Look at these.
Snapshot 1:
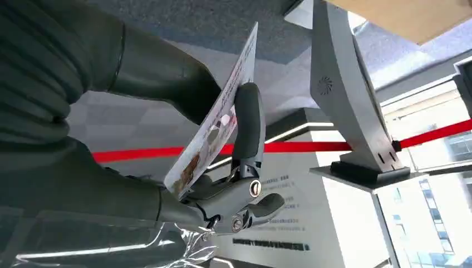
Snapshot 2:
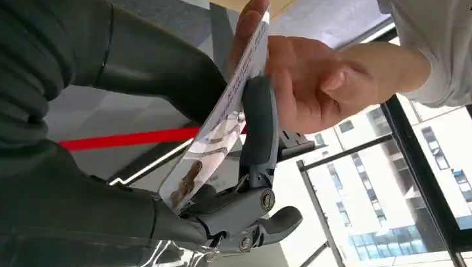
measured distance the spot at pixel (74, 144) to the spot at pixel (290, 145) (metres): 0.84
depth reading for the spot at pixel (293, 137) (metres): 1.32
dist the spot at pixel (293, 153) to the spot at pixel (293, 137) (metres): 0.10
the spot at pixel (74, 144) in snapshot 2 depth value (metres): 0.91
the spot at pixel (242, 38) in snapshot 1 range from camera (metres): 1.57
